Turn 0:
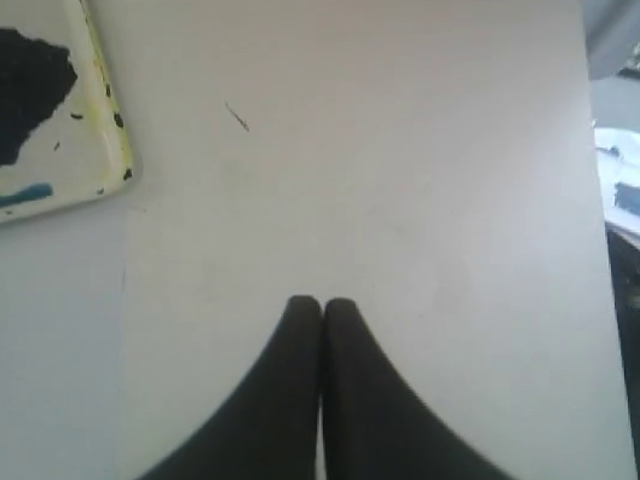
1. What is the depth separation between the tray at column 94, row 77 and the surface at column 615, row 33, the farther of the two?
Approximately 274mm.
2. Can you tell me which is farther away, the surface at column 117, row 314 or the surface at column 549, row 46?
The surface at column 549, row 46 sits farther back.
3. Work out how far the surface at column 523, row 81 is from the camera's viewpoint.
I'd estimate 584mm.
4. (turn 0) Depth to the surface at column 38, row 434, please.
Roughly 403mm from the viewpoint.
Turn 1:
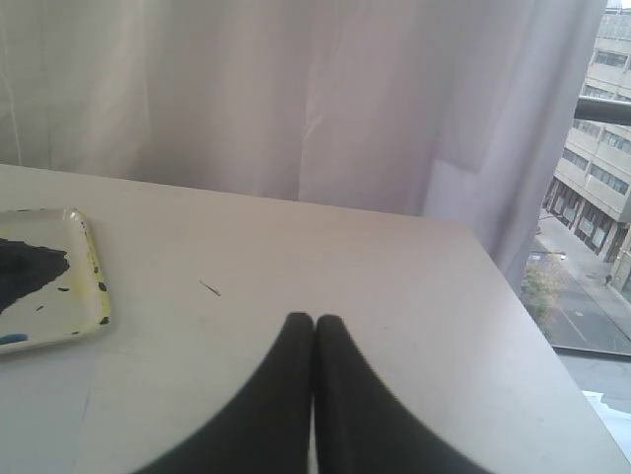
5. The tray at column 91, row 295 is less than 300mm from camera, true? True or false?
false
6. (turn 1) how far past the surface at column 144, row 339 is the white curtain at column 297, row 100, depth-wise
About 321mm.
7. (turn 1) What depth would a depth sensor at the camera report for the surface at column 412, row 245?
658mm from the camera.
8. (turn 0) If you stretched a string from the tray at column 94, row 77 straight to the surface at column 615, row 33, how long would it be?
Roughly 669mm.
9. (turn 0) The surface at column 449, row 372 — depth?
Its depth is about 451mm.
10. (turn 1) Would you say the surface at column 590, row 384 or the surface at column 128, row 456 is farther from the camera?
The surface at column 590, row 384 is deeper.
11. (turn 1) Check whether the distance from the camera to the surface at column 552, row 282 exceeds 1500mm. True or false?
true
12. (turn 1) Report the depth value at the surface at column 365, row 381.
Close to 80mm.
